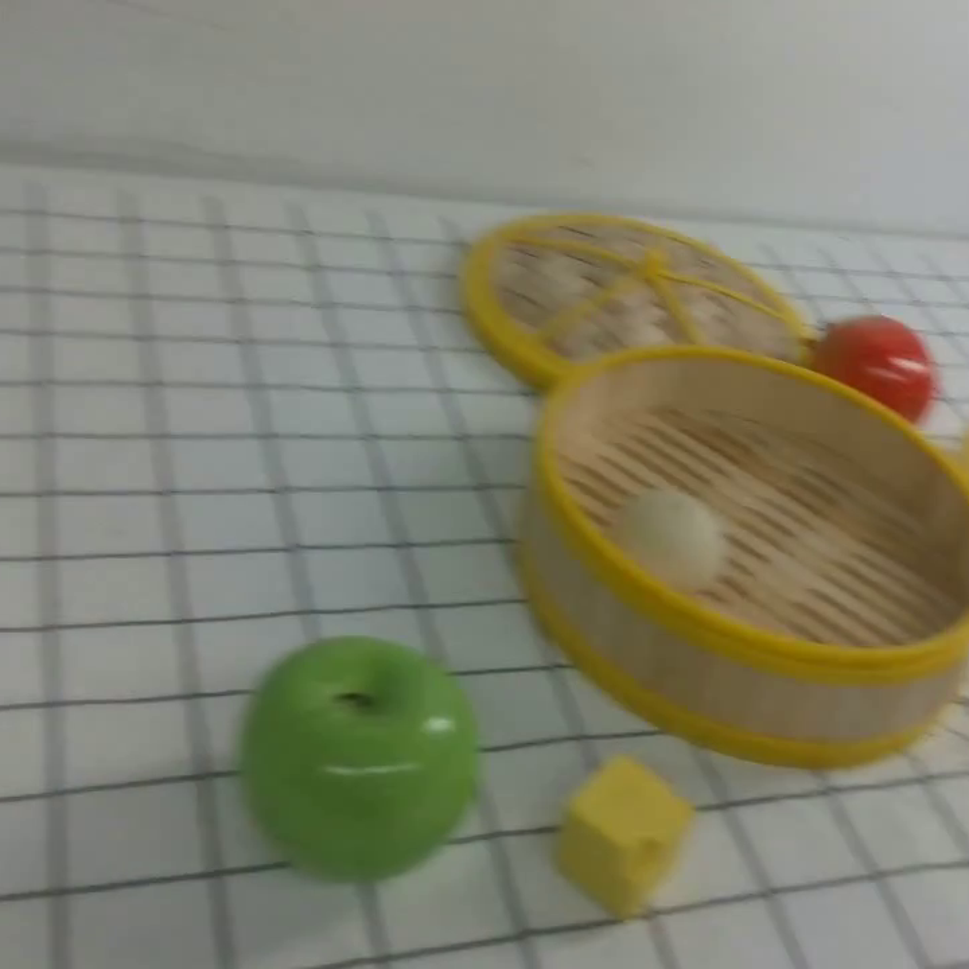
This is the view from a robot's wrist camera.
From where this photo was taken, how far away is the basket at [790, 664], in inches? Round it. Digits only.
18
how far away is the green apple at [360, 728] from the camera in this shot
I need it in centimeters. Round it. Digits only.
38
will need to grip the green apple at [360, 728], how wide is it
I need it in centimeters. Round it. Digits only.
7
